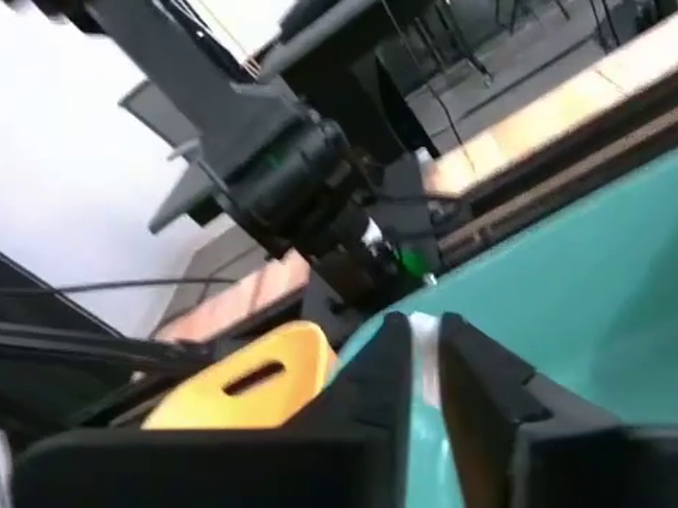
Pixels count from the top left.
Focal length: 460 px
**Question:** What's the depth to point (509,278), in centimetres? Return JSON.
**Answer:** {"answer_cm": 20}

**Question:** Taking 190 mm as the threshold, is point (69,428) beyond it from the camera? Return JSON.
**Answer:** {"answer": true}

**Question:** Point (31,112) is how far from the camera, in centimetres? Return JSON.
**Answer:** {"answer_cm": 277}

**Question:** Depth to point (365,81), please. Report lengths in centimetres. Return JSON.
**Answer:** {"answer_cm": 71}

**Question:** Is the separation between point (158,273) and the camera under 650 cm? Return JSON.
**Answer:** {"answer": true}

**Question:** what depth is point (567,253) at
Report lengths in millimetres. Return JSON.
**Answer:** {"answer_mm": 187}

